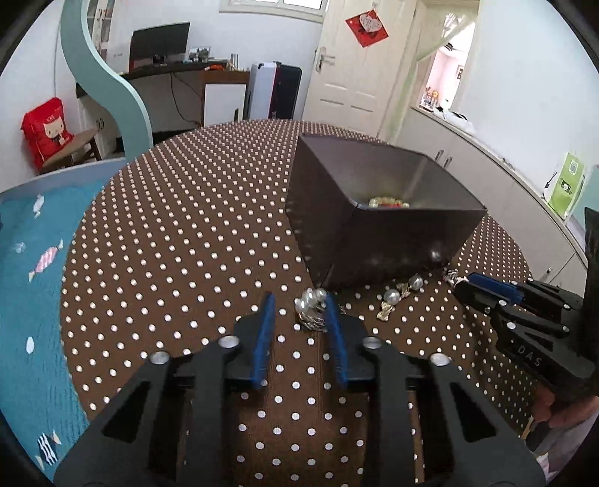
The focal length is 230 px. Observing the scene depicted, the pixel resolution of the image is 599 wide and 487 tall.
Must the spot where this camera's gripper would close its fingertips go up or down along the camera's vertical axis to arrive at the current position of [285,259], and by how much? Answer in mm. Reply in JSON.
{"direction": "up", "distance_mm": 22}

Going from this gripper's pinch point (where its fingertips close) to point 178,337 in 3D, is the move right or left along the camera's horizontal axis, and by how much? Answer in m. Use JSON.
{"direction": "left", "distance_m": 0.065}

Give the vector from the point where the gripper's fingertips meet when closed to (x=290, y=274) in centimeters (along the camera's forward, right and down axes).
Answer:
(2.0, -0.6, -1.4)

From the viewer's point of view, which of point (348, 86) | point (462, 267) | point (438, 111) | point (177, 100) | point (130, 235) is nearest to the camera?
point (130, 235)

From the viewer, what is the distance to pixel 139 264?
12.8 cm

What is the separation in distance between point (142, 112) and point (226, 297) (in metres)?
0.662

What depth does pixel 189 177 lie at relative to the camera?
0.694 feet

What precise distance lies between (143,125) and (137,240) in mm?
591

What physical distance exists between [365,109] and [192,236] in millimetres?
2290

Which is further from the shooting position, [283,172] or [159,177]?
[283,172]

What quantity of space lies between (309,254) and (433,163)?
0.157m

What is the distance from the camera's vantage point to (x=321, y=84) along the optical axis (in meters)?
1.678

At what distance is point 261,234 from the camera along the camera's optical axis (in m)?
0.171

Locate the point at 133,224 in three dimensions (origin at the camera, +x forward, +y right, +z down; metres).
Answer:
(0.151, -0.135, -0.013)

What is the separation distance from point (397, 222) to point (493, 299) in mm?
110

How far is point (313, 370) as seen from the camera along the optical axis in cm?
10.7

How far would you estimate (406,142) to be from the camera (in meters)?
1.151

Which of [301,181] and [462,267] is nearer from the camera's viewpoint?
[301,181]

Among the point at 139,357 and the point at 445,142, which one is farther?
the point at 445,142

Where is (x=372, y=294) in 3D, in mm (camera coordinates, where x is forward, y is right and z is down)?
(149, 50, 36)

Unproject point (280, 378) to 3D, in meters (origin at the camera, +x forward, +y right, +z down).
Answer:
(0.101, -0.010, 0.069)

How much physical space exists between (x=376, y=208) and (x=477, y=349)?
0.146 m

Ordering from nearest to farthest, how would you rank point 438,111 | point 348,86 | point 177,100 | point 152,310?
point 152,310 < point 438,111 < point 177,100 < point 348,86

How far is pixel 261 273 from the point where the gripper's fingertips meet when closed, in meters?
0.032

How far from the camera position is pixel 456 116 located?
0.943 m

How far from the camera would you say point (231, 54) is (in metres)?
1.356

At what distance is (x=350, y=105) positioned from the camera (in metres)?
1.862
